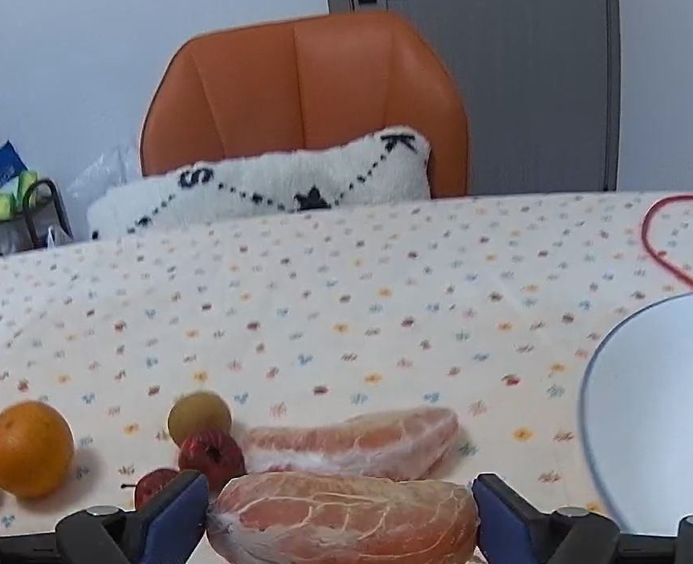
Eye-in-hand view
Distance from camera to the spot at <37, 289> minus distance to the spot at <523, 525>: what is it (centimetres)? 33.9
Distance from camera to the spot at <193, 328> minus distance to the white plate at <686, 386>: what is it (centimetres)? 12.1
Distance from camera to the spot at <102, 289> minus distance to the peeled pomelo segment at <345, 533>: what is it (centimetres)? 30.7
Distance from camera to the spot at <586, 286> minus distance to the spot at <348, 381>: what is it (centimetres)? 5.9
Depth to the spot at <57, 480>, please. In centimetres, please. 22.3
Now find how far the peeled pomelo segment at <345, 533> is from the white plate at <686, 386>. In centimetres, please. 19.0
